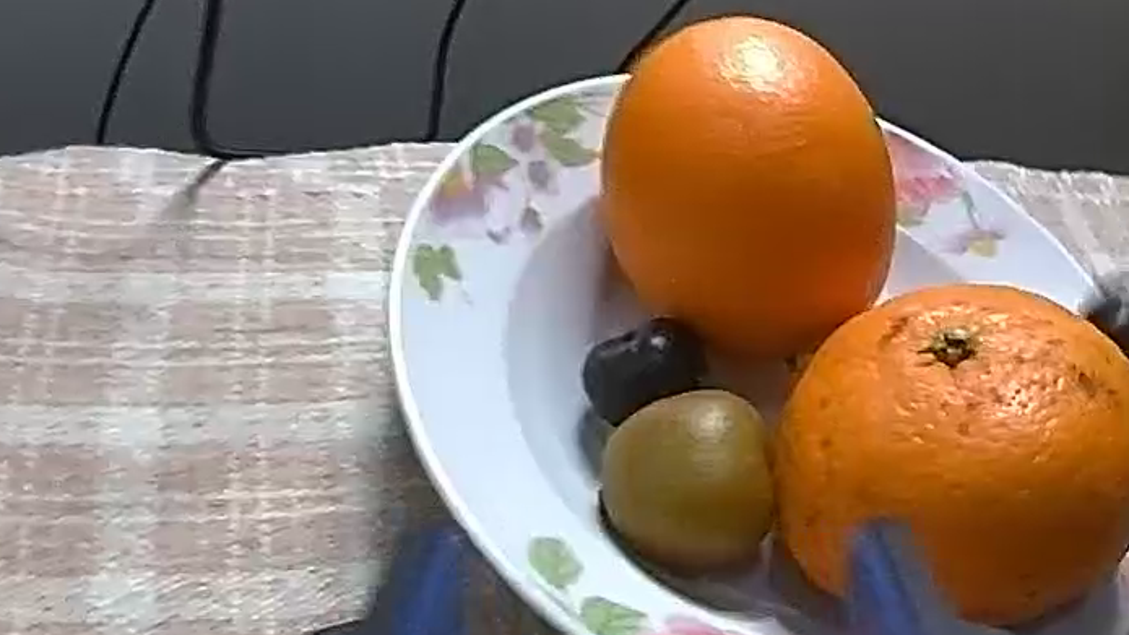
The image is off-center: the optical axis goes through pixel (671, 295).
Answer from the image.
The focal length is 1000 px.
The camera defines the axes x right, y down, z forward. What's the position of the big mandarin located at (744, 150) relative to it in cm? 1.6, -2.7, 19.2
